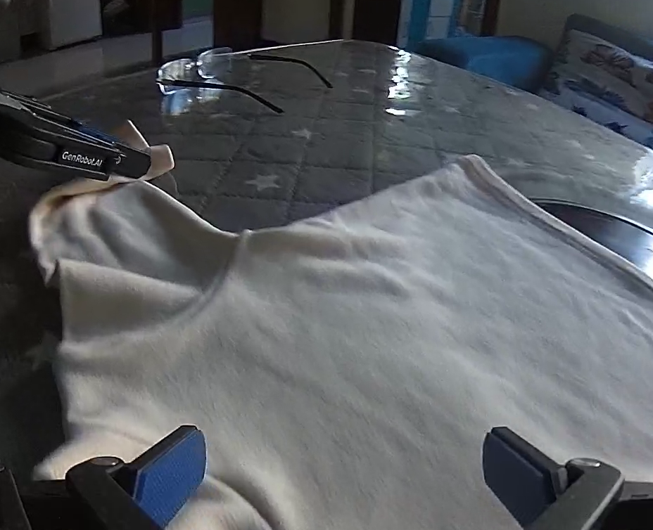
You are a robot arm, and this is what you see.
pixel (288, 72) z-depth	59.8 cm.
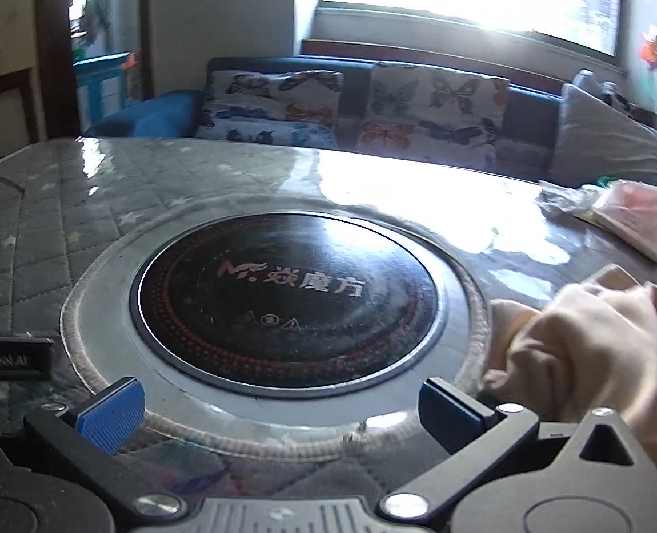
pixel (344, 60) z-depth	185.3 cm.
